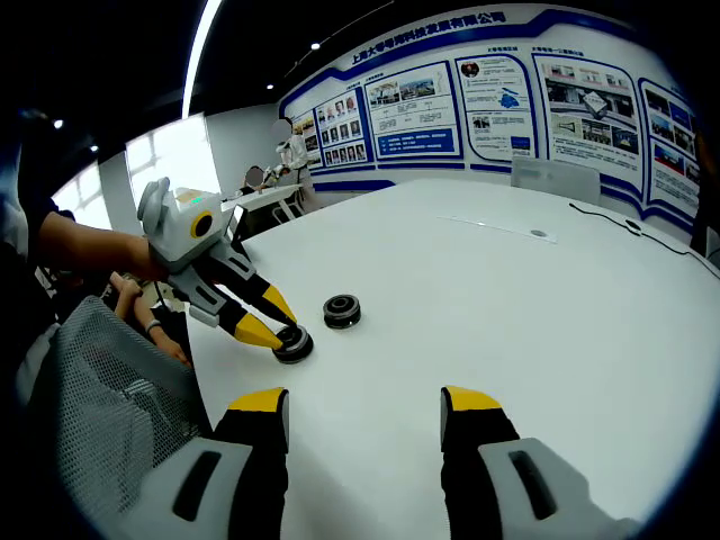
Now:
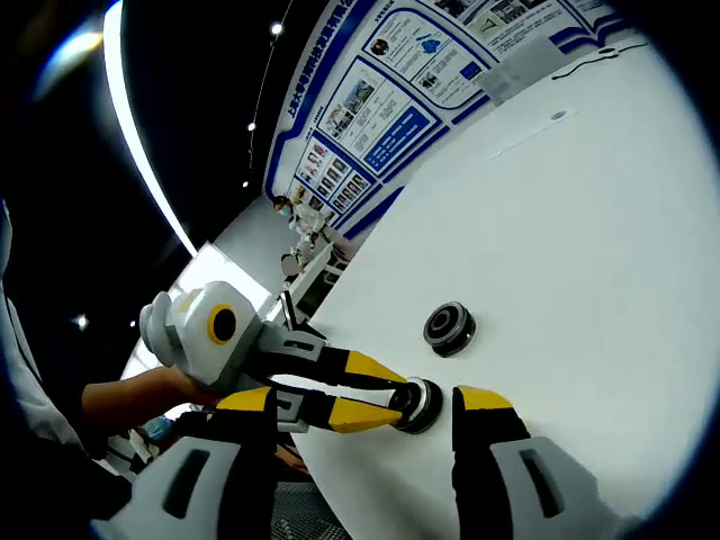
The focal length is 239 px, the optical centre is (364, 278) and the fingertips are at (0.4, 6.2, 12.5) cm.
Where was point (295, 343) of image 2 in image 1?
[236, 261]
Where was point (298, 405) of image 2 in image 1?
[221, 305]
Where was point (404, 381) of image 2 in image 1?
[295, 323]
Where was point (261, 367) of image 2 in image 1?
[205, 266]
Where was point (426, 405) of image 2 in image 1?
[300, 346]
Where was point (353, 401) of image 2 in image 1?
[257, 320]
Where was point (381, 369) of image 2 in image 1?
[285, 307]
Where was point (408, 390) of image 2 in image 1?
[294, 332]
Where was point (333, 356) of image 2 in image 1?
[258, 282]
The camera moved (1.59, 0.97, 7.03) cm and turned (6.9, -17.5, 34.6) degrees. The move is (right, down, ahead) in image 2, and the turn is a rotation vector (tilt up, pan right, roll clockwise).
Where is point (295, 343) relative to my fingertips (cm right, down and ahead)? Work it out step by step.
Match in image 1: (236, 261)
Lens distortion: too large to triangulate
Estimated depth ≈ 18.4 cm
Right of the camera ≈ -5.7 cm
Down from the camera ≈ 5.3 cm
From the fingertips = (right, down, depth) − fingertips = (-5.7, 5.3, 18.4) − (0.4, 6.2, 12.5) = (-6.1, -0.9, 5.9) cm
Between the fingers? no
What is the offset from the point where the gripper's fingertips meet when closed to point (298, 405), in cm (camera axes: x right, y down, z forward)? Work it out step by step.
Match in image 1: (221, 305)
Lens distortion: too large to triangulate
Estimated depth ≈ 14.2 cm
Right of the camera ≈ -4.5 cm
Down from the camera ≈ 8.7 cm
From the fingertips = (right, down, depth) − fingertips = (-4.5, 8.7, 14.2) − (0.4, 6.2, 12.5) = (-4.9, 2.5, 1.7) cm
Between the fingers? no
